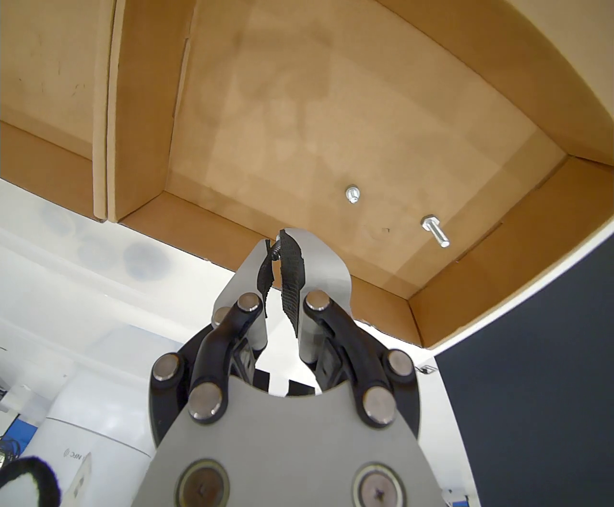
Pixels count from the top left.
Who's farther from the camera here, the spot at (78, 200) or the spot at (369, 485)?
The spot at (78, 200), I'd say.
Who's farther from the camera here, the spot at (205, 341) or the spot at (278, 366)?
The spot at (278, 366), I'd say.
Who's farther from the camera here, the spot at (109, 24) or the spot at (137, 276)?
The spot at (137, 276), I'd say.
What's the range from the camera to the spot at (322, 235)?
9.4 in.
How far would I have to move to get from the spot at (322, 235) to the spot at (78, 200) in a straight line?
Around 8.3 in.
